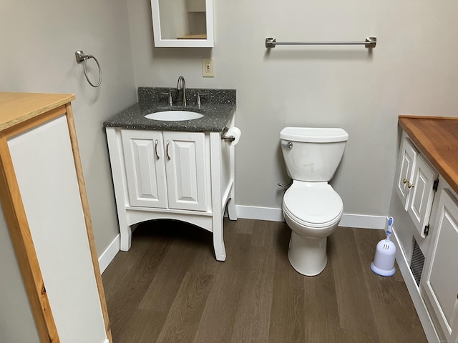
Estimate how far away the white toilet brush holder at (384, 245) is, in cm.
217.4
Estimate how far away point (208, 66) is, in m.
2.402
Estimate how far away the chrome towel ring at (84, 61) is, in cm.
186.8
